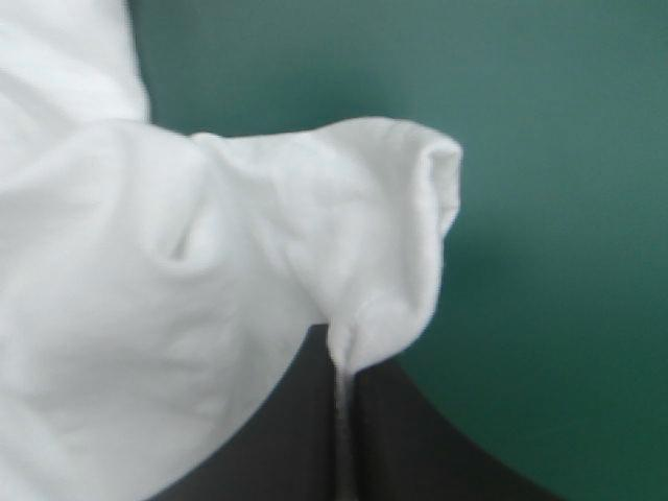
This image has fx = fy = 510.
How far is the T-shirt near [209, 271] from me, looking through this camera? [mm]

~139 mm

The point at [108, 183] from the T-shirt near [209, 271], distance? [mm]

~35 mm

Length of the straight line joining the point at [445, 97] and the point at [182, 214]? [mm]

~76 mm

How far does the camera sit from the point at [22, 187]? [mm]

~133 mm

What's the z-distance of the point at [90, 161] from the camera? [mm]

~134 mm

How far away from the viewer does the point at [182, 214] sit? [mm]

~137 mm

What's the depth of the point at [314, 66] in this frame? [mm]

~133 mm

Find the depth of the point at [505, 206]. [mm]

~143 mm

